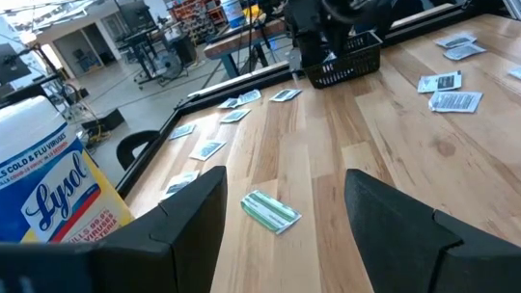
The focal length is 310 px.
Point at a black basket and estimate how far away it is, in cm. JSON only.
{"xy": [356, 64], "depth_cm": 63.0}
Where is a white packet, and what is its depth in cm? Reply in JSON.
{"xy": [447, 102], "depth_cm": 43.9}
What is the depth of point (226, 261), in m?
0.32
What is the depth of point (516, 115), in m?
0.36
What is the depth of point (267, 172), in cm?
44.5
